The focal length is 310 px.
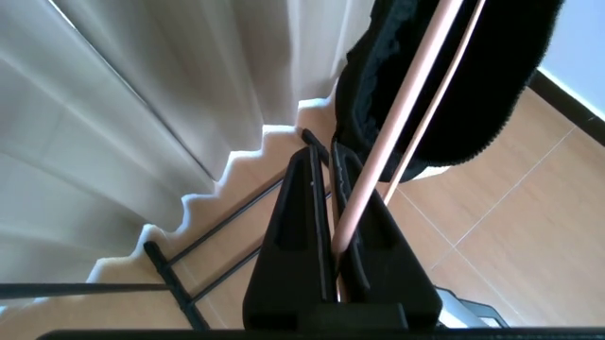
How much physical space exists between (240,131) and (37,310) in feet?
3.34

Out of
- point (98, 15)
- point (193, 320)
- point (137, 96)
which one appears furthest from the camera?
point (193, 320)

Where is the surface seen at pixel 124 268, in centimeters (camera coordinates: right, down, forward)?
(-67.4, 37.1, 117.0)

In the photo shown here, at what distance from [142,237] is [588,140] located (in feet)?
6.53

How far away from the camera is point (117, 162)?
75.7 cm

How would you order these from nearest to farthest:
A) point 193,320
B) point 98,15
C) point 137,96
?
point 98,15 → point 137,96 → point 193,320

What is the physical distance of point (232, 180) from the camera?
4.232ft

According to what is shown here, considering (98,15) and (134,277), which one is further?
(134,277)

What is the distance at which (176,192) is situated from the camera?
1.07m

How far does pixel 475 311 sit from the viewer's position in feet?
2.89

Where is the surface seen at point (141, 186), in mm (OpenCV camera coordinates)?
(-463, 41, 892)

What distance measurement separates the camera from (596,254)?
119.4 centimetres

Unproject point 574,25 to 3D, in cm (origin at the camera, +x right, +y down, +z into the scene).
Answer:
(108.9, -58.2, 119.6)

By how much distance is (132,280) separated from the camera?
1153 mm

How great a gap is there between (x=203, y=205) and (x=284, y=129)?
1.551 ft

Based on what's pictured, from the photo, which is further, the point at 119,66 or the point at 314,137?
the point at 314,137

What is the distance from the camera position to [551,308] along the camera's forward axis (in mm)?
1124

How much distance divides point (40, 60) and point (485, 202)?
4.840 feet

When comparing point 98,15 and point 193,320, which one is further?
point 193,320

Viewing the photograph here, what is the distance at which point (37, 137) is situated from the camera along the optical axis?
0.55m

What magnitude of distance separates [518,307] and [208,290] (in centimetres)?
115.9

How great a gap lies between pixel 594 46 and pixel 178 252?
1.82 meters

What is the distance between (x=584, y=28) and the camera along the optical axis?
3.868 ft
